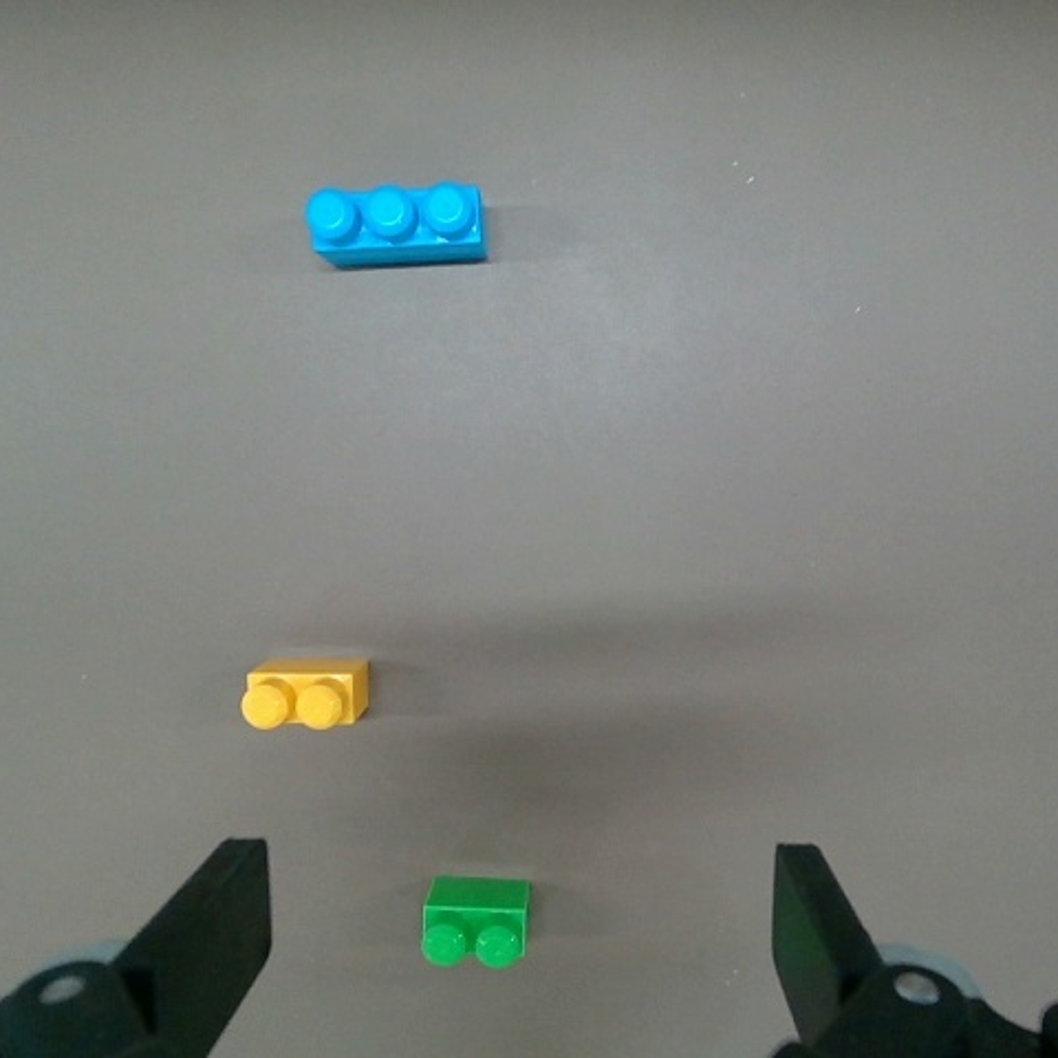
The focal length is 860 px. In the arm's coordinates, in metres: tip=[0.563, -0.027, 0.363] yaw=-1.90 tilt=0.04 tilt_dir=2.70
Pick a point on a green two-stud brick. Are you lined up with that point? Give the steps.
Green two-stud brick: at (477, 915)
Where the gripper would land: (567, 560)
Error right in the picture ≈ -0.057 m
Error up in the picture ≈ -0.211 m
Picture right, in the arm's axes = (cos(yaw), sin(yaw)) = (cos(-1.90), sin(-1.90)) = (-0.323, -0.946)
Picture up, in the arm's axes = (-sin(yaw), cos(yaw)) = (0.946, -0.323)
Move = error right × picture right + error up × picture up = -0.057 × (-0.323, -0.946) + (-0.211) × (0.946, -0.323) = (-0.181, 0.122) m
Target = tip + move = (0.563, -0.027) + (-0.181, 0.122) = (0.382, 0.095) m
Length of the move = √((-0.181)² + 0.122²) = 0.218 m
Lined up (within 0.02 m)? 0.218 ≥ 0.02, so no
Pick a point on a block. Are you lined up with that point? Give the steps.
Block: at (384, 225)
Where the gripper would land: (567, 560)
Error right in the picture ≈ -0.094 m
Error up in the picture ≈ 0.192 m
Picture right, in the arm's axes = (cos(yaw), sin(yaw)) = (cos(-1.90), sin(-1.90)) = (-0.323, -0.946)
Picture up, in the arm's axes = (-sin(yaw), cos(yaw)) = (0.946, -0.323)
Move = error right × picture right + error up × picture up = -0.094 × (-0.323, -0.946) + 0.192 × (0.946, -0.323) = (0.212, 0.027) m
Target = tip + move = (0.563, -0.027) + (0.212, 0.027) = (0.775, 0.000) m
Length of the move = √(0.212² + 0.027²) = 0.214 m
Lined up (within 0.02 m)? 0.214 ≥ 0.02, so no
